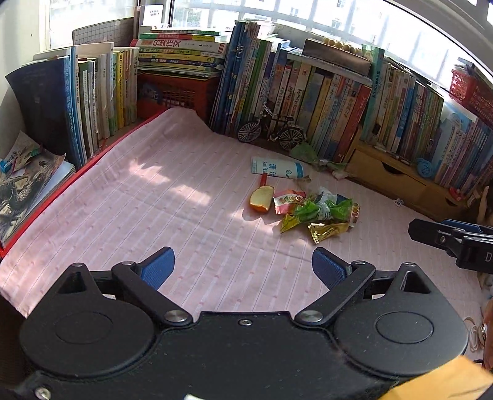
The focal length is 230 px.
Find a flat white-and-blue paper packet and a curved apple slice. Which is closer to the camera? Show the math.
Flat white-and-blue paper packet: pixel (277, 168), depth ≈ 50.7 cm
Curved apple slice: pixel (262, 199), depth ≈ 42.2 cm
Depths: 42.2 < 50.7
Answer: curved apple slice
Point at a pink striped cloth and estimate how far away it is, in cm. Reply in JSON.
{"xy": [154, 197], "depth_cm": 39.5}
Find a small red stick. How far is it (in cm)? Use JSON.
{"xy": [263, 179], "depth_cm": 47.3}
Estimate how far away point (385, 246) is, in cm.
40.5
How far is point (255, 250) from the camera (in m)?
0.36
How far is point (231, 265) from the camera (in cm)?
33.1
